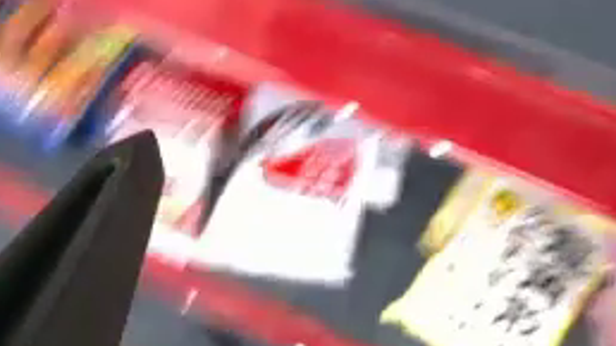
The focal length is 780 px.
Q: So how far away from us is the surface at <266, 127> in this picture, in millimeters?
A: Around 707 mm
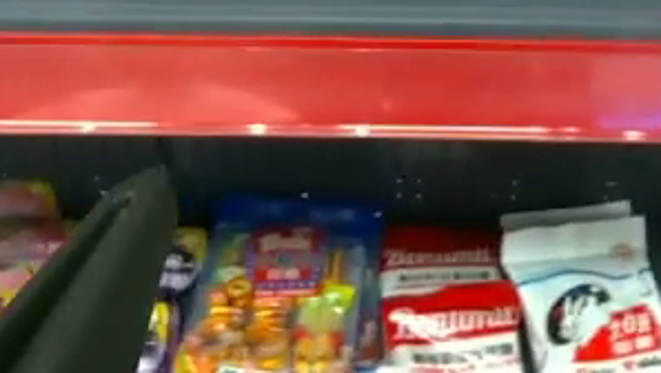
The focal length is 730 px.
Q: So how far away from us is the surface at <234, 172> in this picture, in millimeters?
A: Around 749 mm
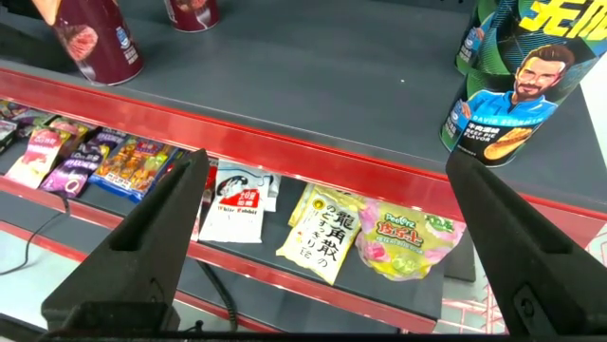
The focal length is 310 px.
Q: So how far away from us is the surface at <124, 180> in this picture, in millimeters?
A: Around 743 mm
